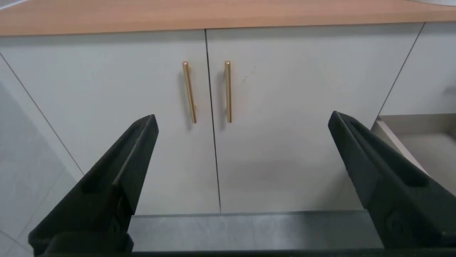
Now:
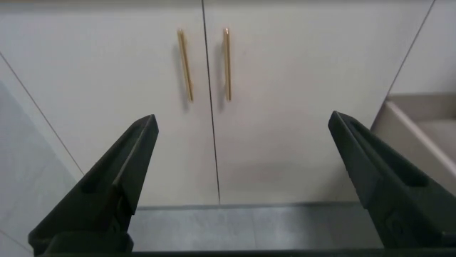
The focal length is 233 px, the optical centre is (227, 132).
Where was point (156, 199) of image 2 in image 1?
[160, 208]
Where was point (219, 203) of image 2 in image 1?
[220, 211]
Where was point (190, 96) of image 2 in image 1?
[193, 116]
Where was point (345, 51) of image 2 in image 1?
[338, 78]
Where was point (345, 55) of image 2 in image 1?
[338, 81]
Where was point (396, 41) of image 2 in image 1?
[385, 69]
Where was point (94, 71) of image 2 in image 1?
[104, 95]
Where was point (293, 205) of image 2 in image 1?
[291, 213]
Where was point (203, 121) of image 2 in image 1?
[205, 139]
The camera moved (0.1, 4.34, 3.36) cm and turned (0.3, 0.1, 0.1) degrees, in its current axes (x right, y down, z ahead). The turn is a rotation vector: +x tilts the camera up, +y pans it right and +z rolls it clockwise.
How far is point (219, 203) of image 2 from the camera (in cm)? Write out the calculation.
Match in image 1: (220, 211)
Lens distortion: small
Corrected for the turn = (220, 211) rotated by (-0.3, -0.1, -0.1) degrees = (220, 212)
Parallax in y = 212 - 203 = 9 px, too small to triangulate
Depth by eye ≈ 74.1 cm
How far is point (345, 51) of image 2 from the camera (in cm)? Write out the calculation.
Match in image 1: (338, 78)
Lens distortion: small
Corrected for the turn = (338, 78) rotated by (-0.3, -0.1, -0.1) degrees = (337, 79)
Parallax in y = 79 - 51 = 28 px
Pixels from centre = 79 - 132 = -53 px
Depth = (focal length * move down - pixels from centre * move ahead) / parallax = (233 * 4.34 - (-53) * 3.36) / 28 = (1011.22 - (-178.08)) / 28 = 1189.3 / 28 = 42.5 cm
